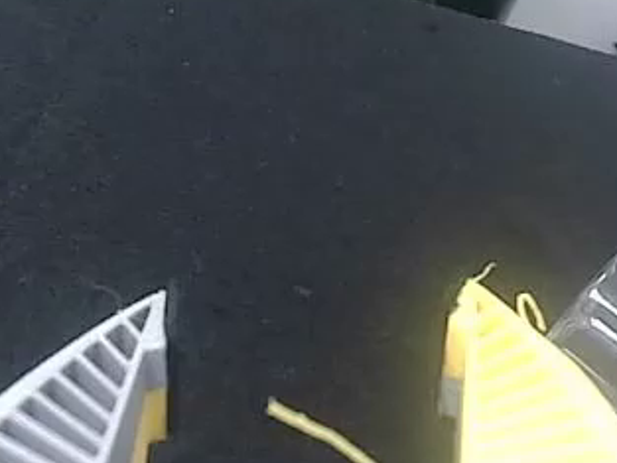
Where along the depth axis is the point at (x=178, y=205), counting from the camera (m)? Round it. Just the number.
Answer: 0.30
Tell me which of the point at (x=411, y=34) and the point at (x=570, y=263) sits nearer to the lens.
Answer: point at (x=570, y=263)
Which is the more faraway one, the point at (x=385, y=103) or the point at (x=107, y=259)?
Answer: point at (x=385, y=103)
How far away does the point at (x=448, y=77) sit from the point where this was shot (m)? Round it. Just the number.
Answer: 0.40
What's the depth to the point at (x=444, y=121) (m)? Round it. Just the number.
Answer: 0.37
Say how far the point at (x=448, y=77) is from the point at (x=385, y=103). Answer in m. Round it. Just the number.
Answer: 0.04
